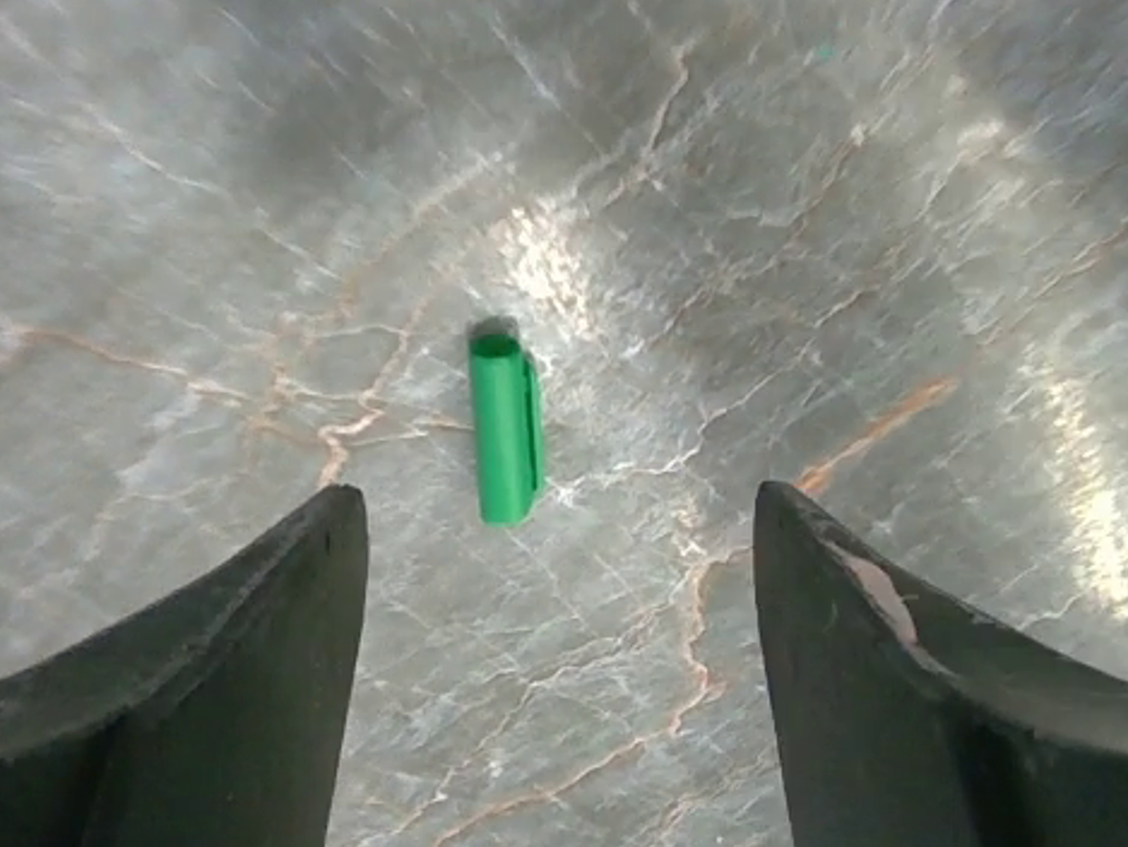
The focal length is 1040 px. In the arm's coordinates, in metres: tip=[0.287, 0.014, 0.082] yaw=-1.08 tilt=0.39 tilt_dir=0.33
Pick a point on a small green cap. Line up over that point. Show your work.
Small green cap: pixel (508, 427)
Spot straight below the gripper: (536, 299)
Gap right in the picture ~ -0.007 m
Gap up in the picture ~ -0.027 m
Picture right, in the arm's axes = (cos(yaw), sin(yaw)) = (cos(-1.08), sin(-1.08)) = (0.471, -0.882)
Picture up, in the arm's axes = (-sin(yaw), cos(yaw)) = (0.882, 0.471)
Move = gap right * picture right + gap up * picture up = -0.007 * (0.471, -0.882) + (-0.027) * (0.882, 0.471) = (-0.027, -0.007) m
Goal = tip + move = (0.287, 0.014) + (-0.027, -0.007) = (0.260, 0.007) m
Distance to move = sqrt((-0.027)**2 + (-0.007)**2) = 0.028 m
Lined up to begin with (within 0.02 m)? 0.028 >= 0.02, so no
